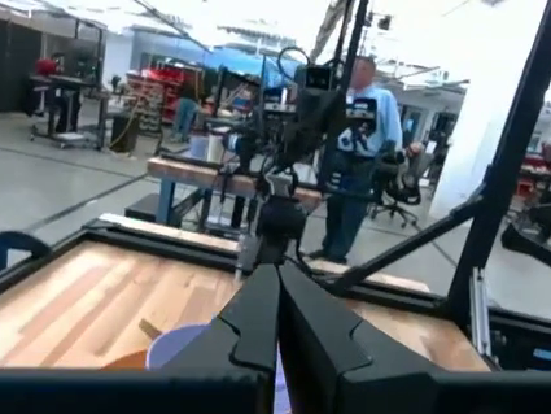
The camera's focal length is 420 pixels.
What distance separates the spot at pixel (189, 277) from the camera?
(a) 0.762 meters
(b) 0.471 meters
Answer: a
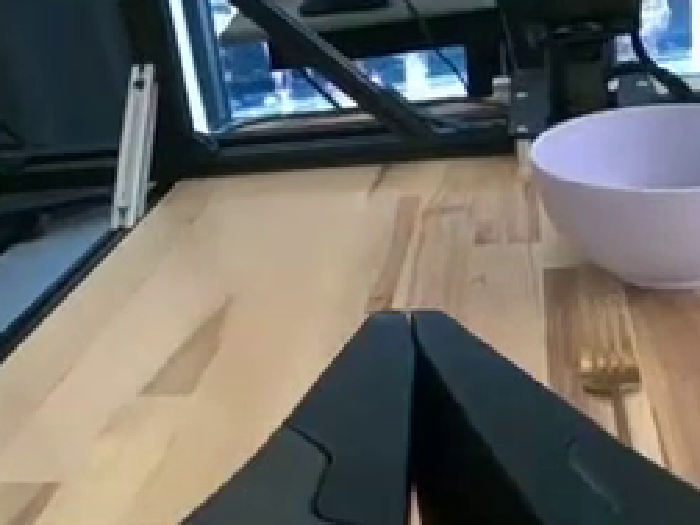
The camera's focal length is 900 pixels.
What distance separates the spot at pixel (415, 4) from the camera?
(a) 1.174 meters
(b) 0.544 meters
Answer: a
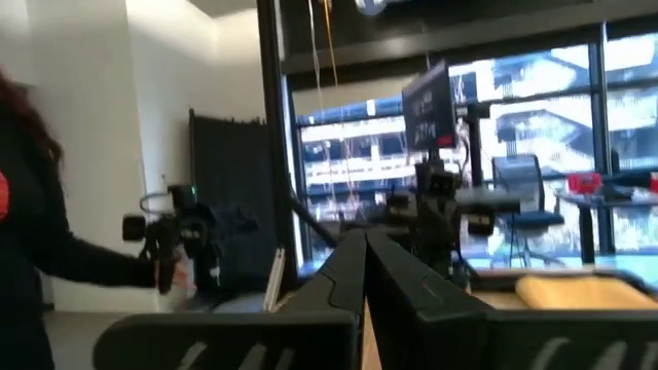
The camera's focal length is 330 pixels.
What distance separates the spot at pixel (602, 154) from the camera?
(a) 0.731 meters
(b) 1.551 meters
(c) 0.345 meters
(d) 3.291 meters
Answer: d
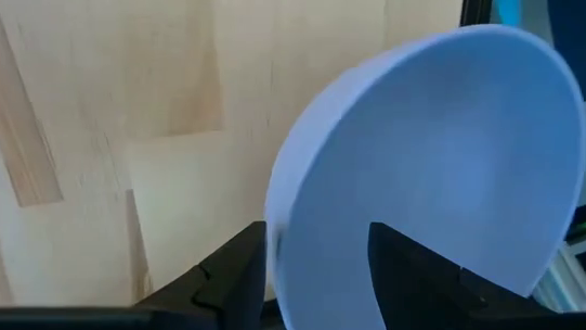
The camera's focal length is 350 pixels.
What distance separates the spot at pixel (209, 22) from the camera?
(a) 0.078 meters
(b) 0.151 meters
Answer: b
